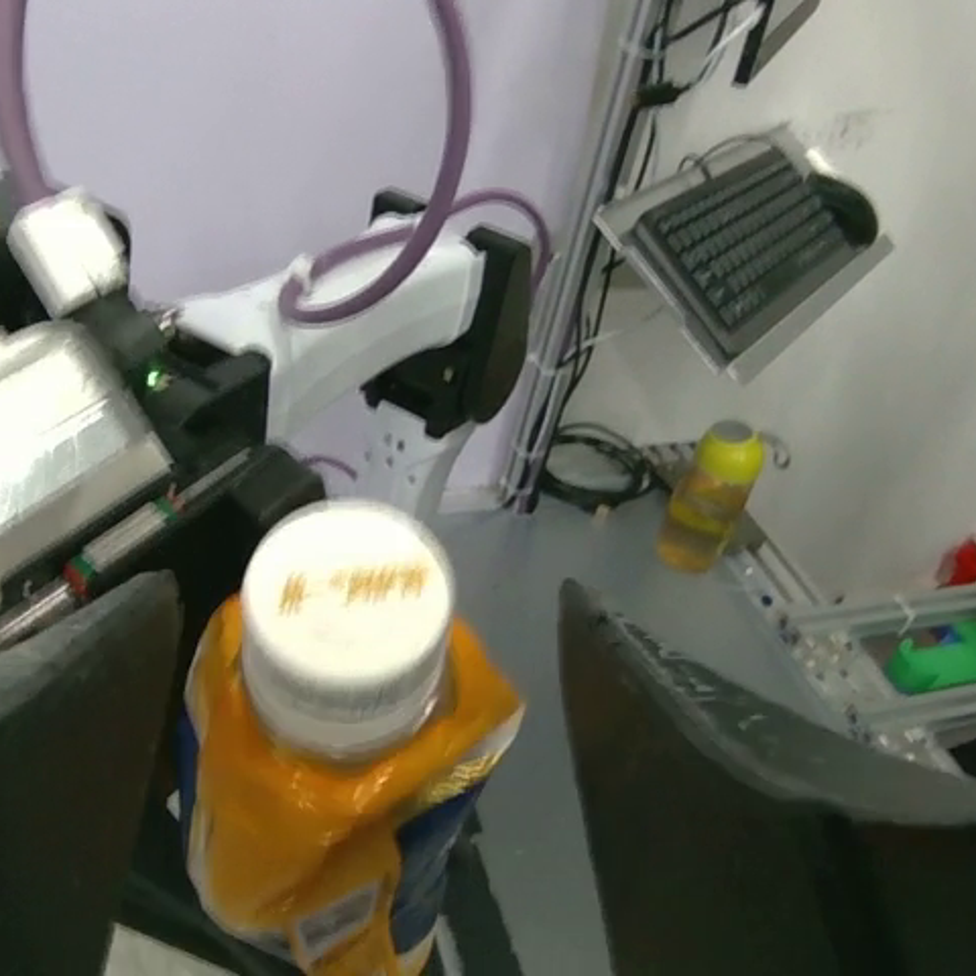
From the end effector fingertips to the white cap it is 2.8 cm.
